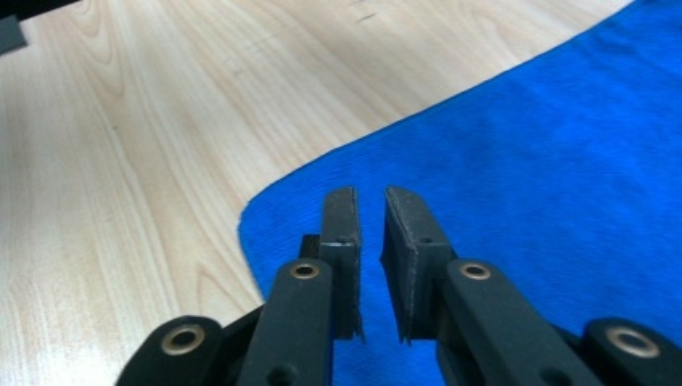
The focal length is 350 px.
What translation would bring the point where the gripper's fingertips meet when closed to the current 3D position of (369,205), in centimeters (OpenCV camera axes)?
(0.5, -0.1, 5.7)

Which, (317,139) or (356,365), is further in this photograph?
(317,139)

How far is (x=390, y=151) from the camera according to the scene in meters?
0.19

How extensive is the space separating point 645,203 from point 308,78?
0.616ft

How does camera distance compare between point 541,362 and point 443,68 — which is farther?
point 443,68

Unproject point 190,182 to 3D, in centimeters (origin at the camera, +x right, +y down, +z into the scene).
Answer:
(-7.9, -0.5, 18.5)

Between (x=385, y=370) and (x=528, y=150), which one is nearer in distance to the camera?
(x=385, y=370)

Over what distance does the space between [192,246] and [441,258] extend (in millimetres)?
129

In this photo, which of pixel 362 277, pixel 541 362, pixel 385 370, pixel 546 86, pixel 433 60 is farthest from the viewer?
pixel 433 60

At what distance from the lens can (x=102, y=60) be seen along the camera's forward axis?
0.808ft

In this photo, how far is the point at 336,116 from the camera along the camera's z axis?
0.20 meters

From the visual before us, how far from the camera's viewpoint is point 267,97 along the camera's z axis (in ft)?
0.71

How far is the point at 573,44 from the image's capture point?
0.22 meters

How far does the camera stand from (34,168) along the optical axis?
197 millimetres

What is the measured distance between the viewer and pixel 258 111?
0.686 feet

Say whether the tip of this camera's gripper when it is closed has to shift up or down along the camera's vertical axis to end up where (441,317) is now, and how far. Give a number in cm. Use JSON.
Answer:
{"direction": "down", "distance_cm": 1.9}

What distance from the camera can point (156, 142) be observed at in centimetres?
20.2

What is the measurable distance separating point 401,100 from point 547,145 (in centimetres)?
8.2

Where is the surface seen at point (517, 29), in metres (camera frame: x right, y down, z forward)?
(0.119, -0.110, 0.234)

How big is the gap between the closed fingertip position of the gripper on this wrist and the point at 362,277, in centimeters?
4.7

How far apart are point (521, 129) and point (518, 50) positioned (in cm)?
6.9

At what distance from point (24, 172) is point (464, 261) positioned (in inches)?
9.44

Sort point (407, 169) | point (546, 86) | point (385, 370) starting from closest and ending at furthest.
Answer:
point (385, 370), point (407, 169), point (546, 86)

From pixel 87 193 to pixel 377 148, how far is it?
0.514 feet

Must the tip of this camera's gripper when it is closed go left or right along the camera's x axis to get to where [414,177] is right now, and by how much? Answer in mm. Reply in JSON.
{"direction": "right", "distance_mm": 28}

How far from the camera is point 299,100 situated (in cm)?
21.2

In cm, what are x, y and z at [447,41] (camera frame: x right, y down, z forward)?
(7.2, -10.1, 23.2)
